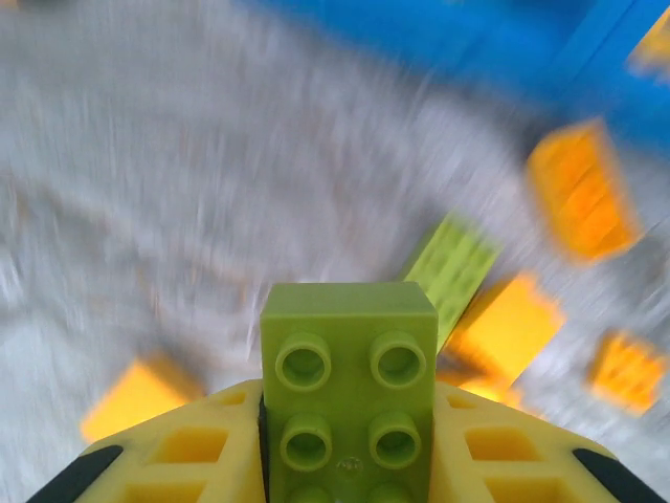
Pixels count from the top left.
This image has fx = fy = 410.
> Point column 150, row 439 — depth (mm)?
64 mm.
> How far does the camera sit from point column 10, row 130 (mm)?
188 mm.
> I want to know how far point column 414, row 405 is from point column 150, row 439. In mm, please.
44 mm.
> When you look at this photo, can you tell me which of the two, point column 414, row 405 or point column 91, row 329, is positioned farther away from the camera that took it?
Point column 91, row 329.
> Depth order question: does point column 22, row 394 come after point column 510, row 192 going away from the camera? Reply YES or NO.
NO.
> Give me the depth of point column 266, row 210. In mm, please.
201 mm.
> Taking depth into account, what's the distance between point column 266, row 210 and point column 22, row 394 (mm)?
134 mm.
